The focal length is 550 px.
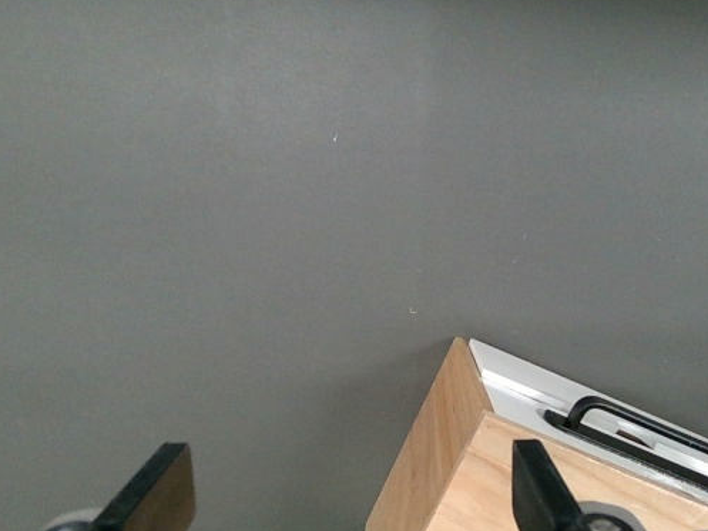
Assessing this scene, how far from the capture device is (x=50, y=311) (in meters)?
0.64

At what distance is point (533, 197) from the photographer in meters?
0.58

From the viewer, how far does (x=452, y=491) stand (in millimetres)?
419

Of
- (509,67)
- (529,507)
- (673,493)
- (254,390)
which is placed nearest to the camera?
(529,507)

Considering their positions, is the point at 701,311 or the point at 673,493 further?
the point at 701,311

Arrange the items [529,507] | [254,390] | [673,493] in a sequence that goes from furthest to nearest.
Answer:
[254,390], [673,493], [529,507]

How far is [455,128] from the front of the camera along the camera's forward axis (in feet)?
1.90

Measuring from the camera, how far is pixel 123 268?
63.0 cm

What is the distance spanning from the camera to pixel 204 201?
61.0 centimetres

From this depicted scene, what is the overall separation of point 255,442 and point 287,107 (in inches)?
15.00

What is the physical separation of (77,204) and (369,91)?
34.1 centimetres

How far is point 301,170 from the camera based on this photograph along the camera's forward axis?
597 millimetres

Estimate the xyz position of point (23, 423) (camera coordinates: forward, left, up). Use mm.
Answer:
(669, 388, -186)

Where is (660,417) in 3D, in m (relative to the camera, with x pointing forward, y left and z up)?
(0.607, -0.351, -0.175)

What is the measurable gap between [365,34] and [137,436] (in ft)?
1.71

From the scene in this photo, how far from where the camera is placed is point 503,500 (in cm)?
41.7

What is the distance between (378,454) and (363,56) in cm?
44.4

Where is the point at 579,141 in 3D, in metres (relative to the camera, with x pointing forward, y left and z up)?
(0.570, -0.239, 0.132)

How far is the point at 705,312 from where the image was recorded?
1.924 ft

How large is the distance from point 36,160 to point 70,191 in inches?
1.90

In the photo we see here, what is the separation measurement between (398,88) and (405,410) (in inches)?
14.02

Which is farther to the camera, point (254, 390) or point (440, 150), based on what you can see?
point (254, 390)
